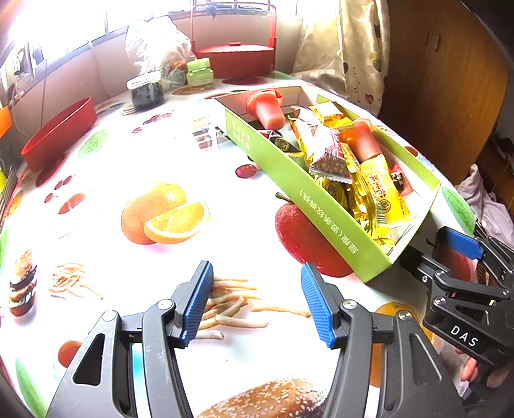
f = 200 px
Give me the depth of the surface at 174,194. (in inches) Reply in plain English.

The range from the camera to the surface at 174,194 is 6.4 inches.

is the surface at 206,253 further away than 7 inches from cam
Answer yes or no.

No

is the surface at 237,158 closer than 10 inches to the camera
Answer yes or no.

Yes

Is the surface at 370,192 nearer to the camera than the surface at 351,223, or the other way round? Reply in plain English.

Out of the surface at 351,223 and the surface at 370,192, closest to the camera is the surface at 351,223.

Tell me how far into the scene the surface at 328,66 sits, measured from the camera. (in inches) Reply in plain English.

The distance from the camera to the surface at 328,66 is 22.2 inches.

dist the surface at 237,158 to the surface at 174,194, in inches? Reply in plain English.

Taking depth into account, the surface at 237,158 and the surface at 174,194 are 2.8 inches apart.

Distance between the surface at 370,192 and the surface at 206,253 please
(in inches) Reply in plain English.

Between the surface at 370,192 and the surface at 206,253, the distance is 5.2 inches.

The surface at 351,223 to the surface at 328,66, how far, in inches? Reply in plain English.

Measured point to point, the surface at 351,223 and the surface at 328,66 are 30.4 inches apart.

